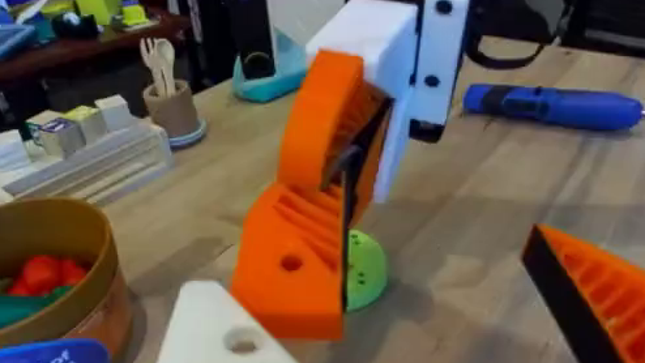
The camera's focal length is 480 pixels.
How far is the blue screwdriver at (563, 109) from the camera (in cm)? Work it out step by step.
Actual size ≈ 4.3 cm
Endpoints: (562, 126), (565, 91)
Apparent size = √((565 − 562)² + (126 − 91)²) = 35 px
Distance = focal length × actual size ÷ apparent size = 480 × 4.3 ÷ 35 = 59.0 cm
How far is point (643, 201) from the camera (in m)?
0.475
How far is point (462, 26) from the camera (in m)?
0.208
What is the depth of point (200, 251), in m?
0.452
